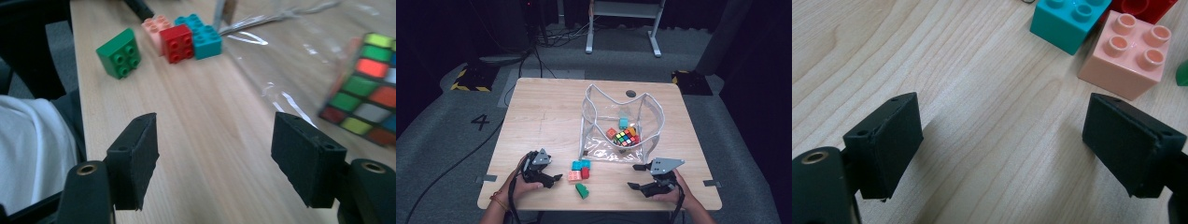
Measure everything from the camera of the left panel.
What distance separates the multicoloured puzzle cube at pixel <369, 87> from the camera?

around 140 mm

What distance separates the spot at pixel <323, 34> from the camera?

around 257 mm

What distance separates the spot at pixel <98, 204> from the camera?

around 52 mm

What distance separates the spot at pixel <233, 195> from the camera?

around 147 mm

